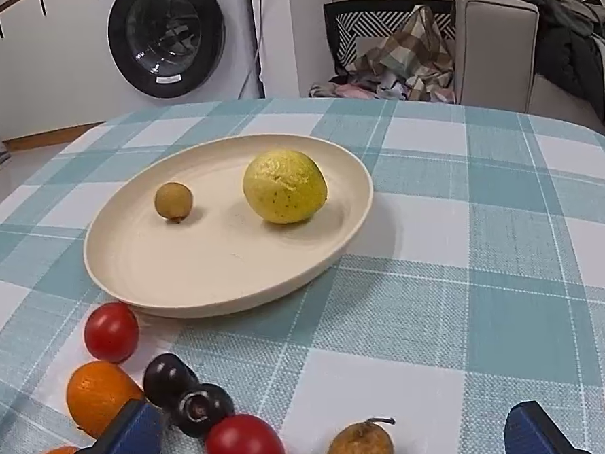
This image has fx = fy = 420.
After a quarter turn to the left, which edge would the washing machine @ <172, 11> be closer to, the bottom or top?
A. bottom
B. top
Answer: A. bottom
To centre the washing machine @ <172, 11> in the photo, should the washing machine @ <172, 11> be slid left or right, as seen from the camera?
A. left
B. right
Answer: B. right
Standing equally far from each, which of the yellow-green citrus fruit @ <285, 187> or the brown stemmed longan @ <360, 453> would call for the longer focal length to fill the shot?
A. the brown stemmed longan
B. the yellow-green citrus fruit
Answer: A. the brown stemmed longan
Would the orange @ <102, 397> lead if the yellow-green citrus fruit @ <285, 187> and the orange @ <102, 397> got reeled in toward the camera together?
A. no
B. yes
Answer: B. yes
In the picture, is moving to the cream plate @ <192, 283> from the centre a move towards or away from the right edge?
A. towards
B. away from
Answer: B. away from
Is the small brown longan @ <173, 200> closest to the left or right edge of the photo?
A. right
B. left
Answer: B. left
